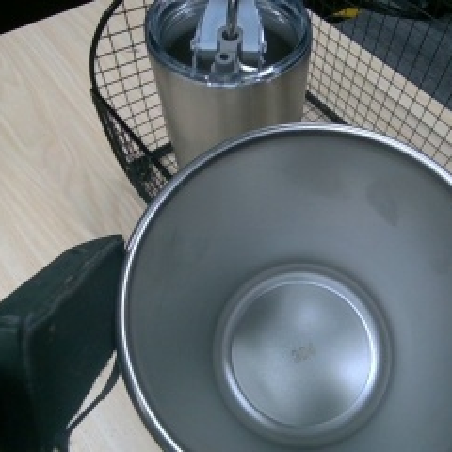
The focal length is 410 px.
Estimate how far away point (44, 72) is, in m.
0.430
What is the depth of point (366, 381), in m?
0.103
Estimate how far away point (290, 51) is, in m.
0.209
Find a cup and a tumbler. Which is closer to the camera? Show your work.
Cup: at (319, 234), depth ≈ 10.7 cm
Tumbler: at (228, 85), depth ≈ 18.9 cm
Depths: 10.7 < 18.9
Closer: cup
